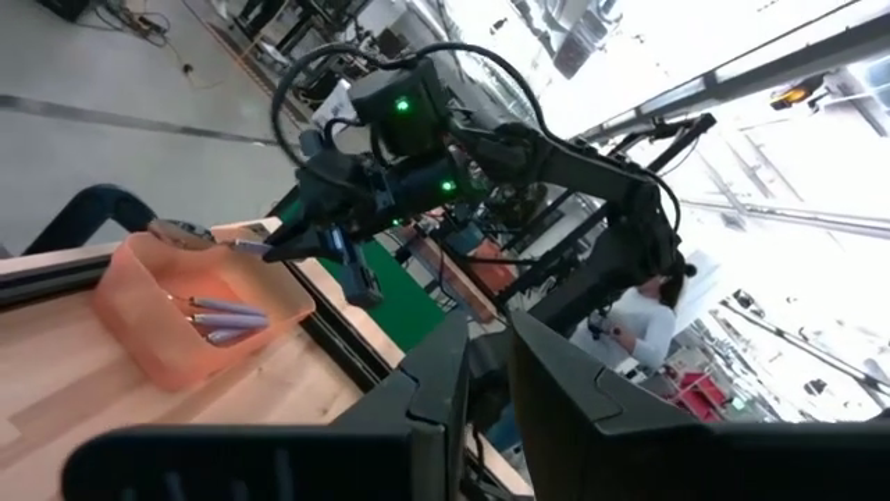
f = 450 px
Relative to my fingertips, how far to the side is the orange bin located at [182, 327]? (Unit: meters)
Left 0.221 m.
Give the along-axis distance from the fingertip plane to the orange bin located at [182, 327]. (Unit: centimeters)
Approximately 21.6 cm.
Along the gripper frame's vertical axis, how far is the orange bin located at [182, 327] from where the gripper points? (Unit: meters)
Down 0.120 m.
